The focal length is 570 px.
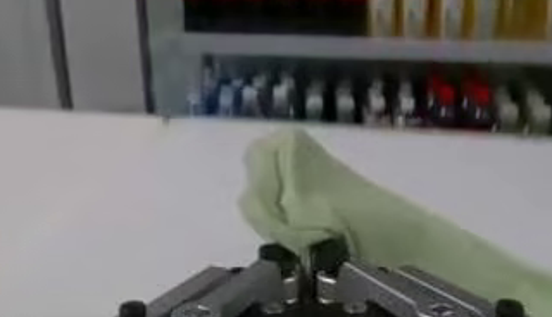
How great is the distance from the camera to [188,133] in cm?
57.9

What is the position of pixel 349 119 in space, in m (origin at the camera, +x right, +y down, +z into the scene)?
(0.170, -0.092, 1.324)

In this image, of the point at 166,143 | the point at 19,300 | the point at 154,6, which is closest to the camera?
the point at 19,300

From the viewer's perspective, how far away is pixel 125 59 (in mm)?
2052

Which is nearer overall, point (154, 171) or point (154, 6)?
point (154, 171)

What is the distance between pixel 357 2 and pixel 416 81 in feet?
1.031

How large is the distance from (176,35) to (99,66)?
873mm

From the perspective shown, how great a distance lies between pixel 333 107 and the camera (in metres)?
1.378

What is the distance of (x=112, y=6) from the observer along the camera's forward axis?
1982 mm

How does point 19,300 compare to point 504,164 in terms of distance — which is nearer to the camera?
point 19,300

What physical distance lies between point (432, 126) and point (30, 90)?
1585 mm

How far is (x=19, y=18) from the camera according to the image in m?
2.059

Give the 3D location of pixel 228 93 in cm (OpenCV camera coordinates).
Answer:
(-11.7, -16.0, 138.9)

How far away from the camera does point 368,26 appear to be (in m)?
1.256

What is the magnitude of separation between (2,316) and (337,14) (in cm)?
104.7

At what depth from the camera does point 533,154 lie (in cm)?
52.6

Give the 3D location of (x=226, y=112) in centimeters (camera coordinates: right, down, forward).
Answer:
(-11.9, -11.2, 137.0)

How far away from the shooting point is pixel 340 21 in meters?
1.266

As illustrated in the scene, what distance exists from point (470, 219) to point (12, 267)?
32.9cm

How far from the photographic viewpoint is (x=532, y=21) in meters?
1.193

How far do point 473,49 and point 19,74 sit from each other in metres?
1.706

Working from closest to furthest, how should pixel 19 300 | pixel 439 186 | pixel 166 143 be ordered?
pixel 19 300 → pixel 439 186 → pixel 166 143

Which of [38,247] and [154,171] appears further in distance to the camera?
[154,171]
